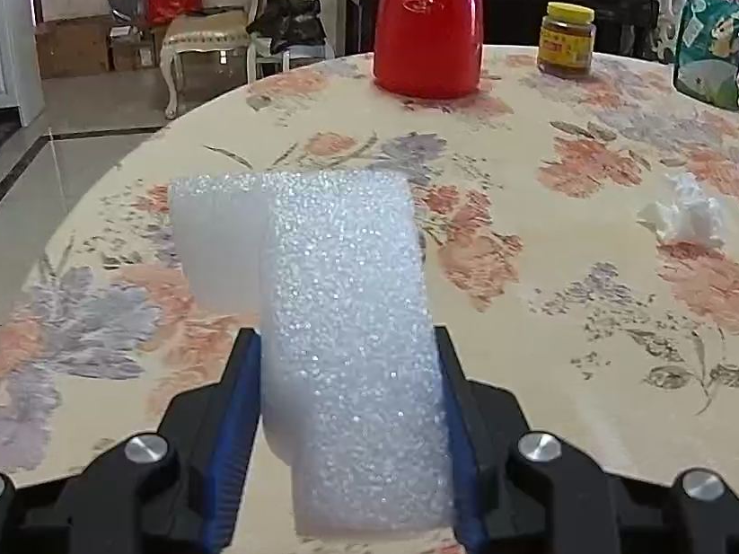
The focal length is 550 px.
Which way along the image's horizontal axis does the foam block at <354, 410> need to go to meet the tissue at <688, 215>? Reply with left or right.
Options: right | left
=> right
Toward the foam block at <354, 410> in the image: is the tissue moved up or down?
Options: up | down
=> down
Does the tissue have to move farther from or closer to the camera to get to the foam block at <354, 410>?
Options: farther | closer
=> closer
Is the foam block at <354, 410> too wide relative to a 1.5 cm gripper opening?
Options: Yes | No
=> Yes
